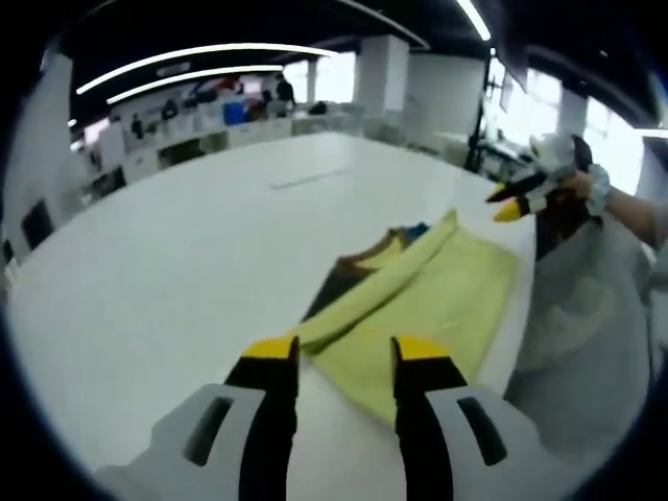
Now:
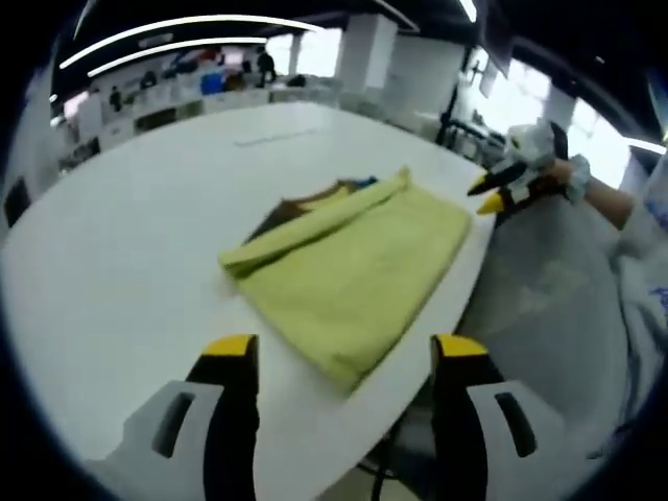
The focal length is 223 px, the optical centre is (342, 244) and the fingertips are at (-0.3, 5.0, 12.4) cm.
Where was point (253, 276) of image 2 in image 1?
[325, 350]
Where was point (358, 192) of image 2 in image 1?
[412, 245]
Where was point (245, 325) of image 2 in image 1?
[319, 395]
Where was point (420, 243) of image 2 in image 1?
[475, 296]
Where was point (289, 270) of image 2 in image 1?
[360, 341]
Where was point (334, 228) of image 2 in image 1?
[397, 290]
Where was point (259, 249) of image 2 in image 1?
[329, 324]
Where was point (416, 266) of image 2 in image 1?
[475, 324]
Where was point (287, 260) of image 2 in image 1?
[357, 331]
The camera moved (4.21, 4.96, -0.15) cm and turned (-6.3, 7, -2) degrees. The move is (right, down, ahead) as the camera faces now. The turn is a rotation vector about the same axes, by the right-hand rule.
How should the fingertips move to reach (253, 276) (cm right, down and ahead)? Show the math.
Same point in image 1: (325, 350)
Lens distortion: too large to triangulate
Depth ≈ 20.6 cm
Right of the camera ≈ -8.9 cm
Down from the camera ≈ 3.1 cm
From the fingertips = (right, down, depth) − fingertips = (-8.9, 3.1, 20.6) − (-0.3, 5.0, 12.4) = (-8.6, -1.9, 8.2) cm
Would the fingertips close on that exact spot? no
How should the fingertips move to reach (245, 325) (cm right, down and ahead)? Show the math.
Same point in image 1: (319, 395)
Lens distortion: too large to triangulate
Depth ≈ 17.3 cm
Right of the camera ≈ -8.5 cm
Down from the camera ≈ 7.1 cm
From the fingertips = (right, down, depth) − fingertips = (-8.5, 7.1, 17.3) − (-0.3, 5.0, 12.4) = (-8.2, 2.1, 4.9) cm
Would the fingertips close on that exact spot? no
